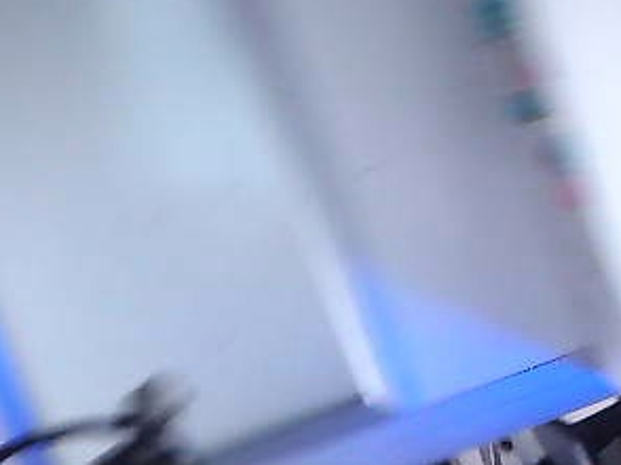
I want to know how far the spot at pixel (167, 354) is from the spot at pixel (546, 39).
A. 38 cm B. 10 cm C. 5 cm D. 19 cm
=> A.
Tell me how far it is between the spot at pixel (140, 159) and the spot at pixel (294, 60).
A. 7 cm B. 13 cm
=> B.
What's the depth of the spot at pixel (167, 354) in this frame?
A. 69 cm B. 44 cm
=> A.
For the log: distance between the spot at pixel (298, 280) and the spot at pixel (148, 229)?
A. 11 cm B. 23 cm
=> A.
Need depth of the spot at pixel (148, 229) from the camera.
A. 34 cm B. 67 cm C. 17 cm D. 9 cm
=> B.
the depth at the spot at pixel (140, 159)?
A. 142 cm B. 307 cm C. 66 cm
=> C.
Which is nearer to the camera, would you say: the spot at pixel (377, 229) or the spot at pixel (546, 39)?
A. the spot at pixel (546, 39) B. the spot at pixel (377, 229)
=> A.
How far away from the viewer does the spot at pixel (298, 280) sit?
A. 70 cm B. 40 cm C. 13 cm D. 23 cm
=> A.
